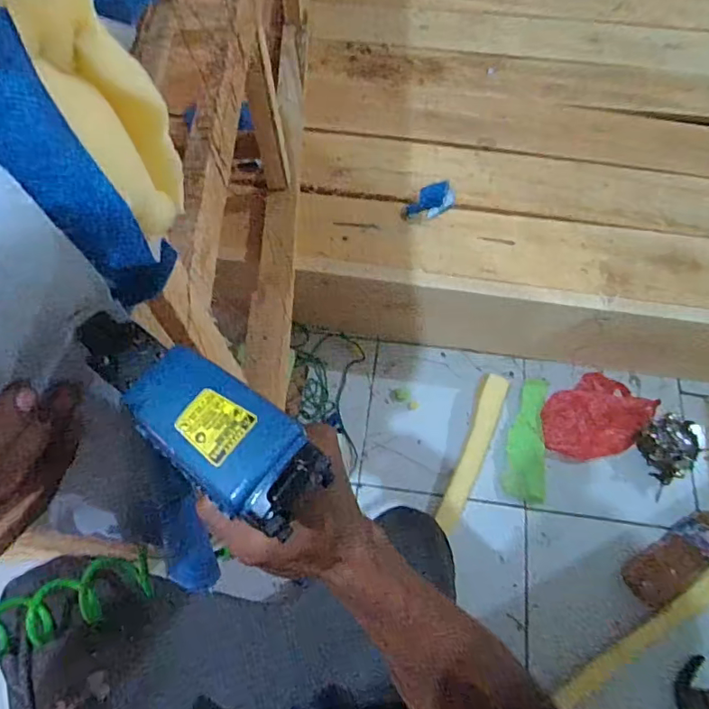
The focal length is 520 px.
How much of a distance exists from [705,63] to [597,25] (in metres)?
0.254

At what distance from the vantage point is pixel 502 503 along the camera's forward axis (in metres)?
0.884

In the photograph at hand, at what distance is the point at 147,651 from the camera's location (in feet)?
1.793

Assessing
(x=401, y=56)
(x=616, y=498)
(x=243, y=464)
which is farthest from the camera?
(x=401, y=56)

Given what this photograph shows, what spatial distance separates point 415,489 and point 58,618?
1.806 ft

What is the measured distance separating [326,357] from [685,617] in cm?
72.5

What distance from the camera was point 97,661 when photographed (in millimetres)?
521

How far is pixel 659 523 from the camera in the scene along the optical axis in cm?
82.9

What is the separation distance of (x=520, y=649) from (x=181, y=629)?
515mm

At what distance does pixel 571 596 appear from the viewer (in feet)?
2.695

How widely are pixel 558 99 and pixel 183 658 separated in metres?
1.176

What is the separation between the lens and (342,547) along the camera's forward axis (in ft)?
1.016

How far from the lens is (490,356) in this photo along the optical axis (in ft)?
3.393

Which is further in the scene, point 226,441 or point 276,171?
point 276,171

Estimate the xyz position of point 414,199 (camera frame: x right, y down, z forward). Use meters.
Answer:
(0.108, -0.278, 0.929)

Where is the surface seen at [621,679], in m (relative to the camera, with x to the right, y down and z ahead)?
(0.403, 0.490, 0.780)

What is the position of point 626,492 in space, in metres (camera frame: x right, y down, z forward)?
(0.456, 0.230, 0.867)

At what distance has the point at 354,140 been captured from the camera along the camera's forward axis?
1.047m

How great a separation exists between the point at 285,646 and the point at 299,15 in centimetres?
121.8

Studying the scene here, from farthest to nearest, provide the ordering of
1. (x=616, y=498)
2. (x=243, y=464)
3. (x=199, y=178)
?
(x=616, y=498), (x=199, y=178), (x=243, y=464)

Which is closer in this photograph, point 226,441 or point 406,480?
point 226,441

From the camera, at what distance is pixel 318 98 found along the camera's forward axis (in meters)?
1.066

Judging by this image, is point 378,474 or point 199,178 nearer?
point 199,178
